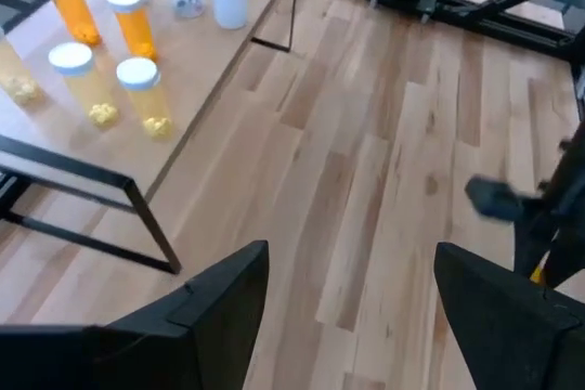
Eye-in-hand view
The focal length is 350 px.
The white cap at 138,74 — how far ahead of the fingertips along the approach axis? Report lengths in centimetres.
15.8 cm
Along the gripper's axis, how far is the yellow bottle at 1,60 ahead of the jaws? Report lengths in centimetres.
17.6 cm
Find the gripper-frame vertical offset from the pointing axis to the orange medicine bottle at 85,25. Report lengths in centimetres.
Up by 9.5 cm
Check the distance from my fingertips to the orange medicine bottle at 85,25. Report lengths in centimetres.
35.5 cm
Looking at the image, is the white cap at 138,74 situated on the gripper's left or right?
Left
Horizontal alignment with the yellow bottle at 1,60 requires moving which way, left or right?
Left
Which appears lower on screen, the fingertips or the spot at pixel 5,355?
The spot at pixel 5,355
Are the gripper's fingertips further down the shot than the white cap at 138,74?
Yes
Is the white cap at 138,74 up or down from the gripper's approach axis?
Up
